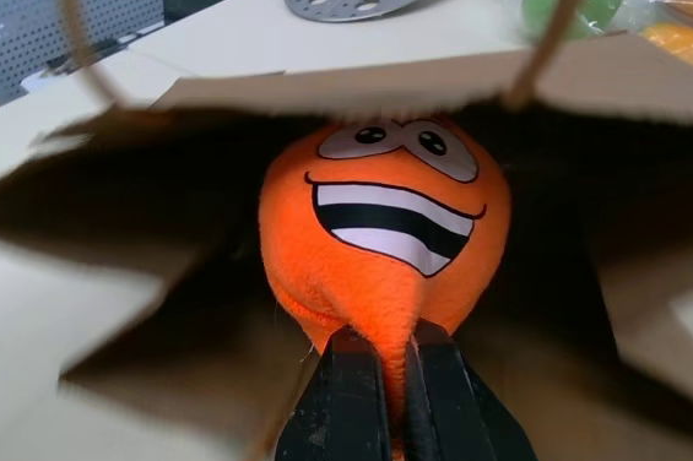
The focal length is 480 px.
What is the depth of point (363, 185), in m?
0.107
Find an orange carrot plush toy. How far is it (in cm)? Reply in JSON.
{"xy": [384, 213], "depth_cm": 10.3}
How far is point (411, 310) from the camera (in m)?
0.091
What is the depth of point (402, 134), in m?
0.119
